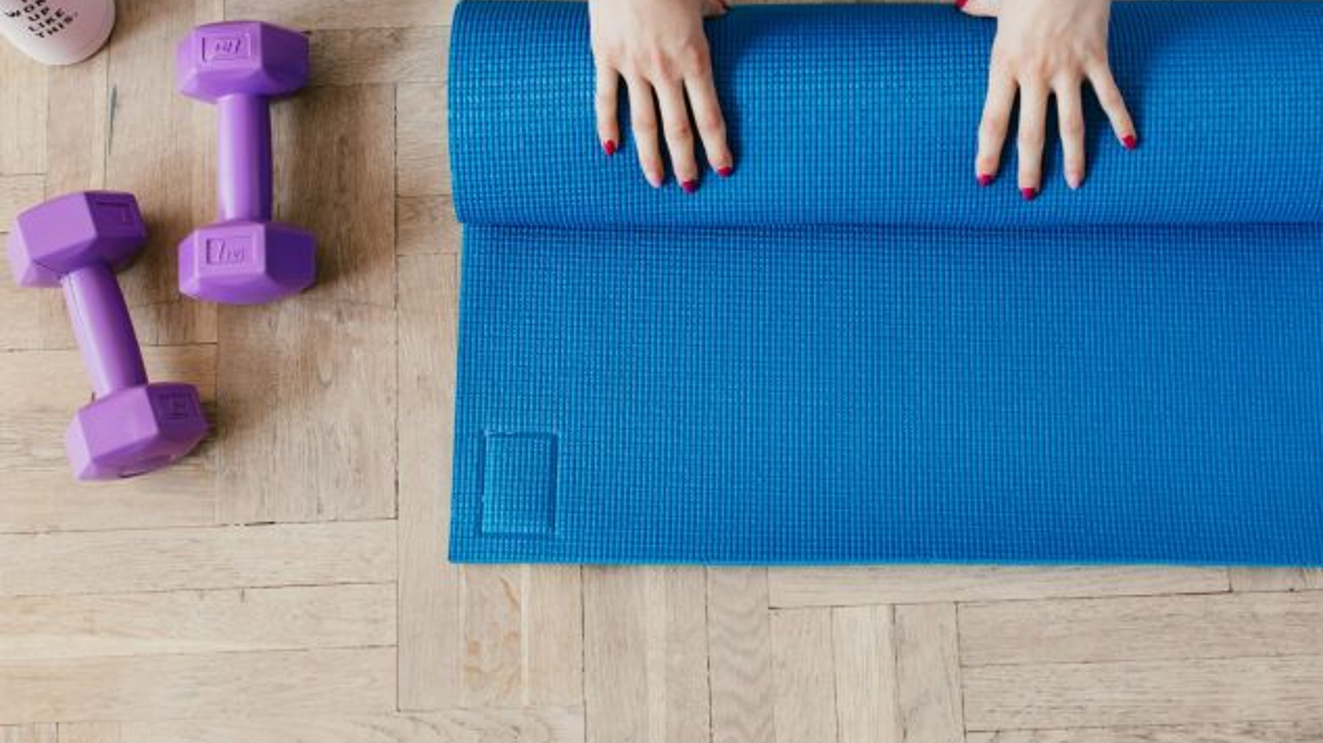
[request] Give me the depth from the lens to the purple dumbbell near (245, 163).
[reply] 148 centimeters
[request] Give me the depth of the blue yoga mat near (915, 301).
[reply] 146 centimeters
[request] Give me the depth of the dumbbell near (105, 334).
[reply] 146 centimeters
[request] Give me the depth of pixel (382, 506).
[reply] 148 centimeters
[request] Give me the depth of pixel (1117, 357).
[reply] 146 centimeters
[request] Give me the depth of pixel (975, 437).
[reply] 145 centimeters
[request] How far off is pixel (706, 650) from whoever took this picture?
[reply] 146 centimeters
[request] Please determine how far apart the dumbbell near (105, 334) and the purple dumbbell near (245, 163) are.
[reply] 15 centimeters
